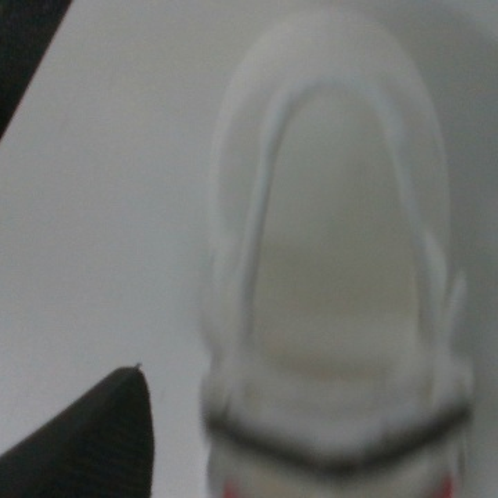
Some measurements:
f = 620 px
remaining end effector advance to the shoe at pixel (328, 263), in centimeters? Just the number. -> 3.8
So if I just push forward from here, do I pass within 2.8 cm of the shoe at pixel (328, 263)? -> Yes.
